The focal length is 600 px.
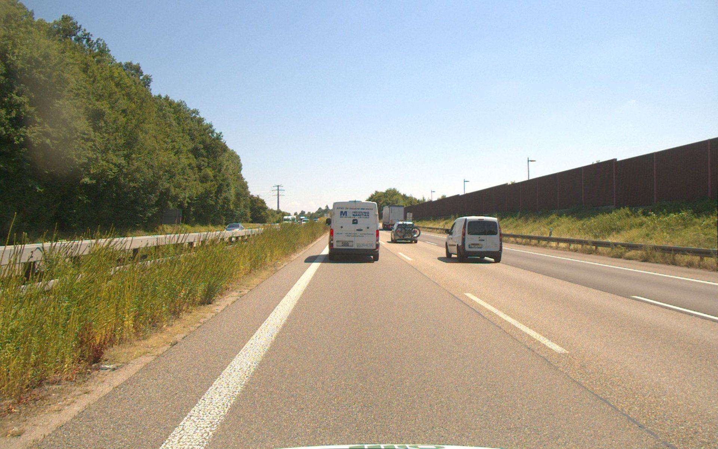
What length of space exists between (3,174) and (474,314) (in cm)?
4441

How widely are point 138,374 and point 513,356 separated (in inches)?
162

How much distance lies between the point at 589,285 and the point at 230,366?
1162 centimetres

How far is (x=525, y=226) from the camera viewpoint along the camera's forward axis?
196ft

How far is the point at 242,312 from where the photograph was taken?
33.4 feet

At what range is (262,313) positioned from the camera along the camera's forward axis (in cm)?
1004

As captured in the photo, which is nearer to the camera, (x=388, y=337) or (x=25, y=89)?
(x=388, y=337)

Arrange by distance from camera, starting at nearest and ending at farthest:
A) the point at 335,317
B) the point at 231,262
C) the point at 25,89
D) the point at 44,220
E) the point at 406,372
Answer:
the point at 406,372, the point at 335,317, the point at 231,262, the point at 25,89, the point at 44,220

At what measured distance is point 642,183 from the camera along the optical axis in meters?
43.0

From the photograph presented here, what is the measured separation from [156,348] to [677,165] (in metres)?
38.7

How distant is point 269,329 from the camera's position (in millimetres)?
8536

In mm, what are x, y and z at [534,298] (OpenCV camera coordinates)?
(3559, 1534, 12628)

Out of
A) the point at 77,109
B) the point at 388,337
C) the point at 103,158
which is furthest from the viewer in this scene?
the point at 103,158

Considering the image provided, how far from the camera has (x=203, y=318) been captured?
9804 mm

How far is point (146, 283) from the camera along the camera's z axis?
8764 millimetres

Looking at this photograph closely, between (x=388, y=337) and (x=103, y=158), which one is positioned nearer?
(x=388, y=337)

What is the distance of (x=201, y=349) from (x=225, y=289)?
5.76 m

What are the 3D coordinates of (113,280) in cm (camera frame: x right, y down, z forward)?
(-320, 72, 767)

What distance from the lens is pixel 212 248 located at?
504 inches

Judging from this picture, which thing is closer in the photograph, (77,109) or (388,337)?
(388,337)

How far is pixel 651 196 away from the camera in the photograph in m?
41.7

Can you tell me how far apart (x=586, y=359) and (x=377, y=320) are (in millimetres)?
3430

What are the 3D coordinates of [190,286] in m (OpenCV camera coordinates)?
(-2.90, 1.05, 10.08)
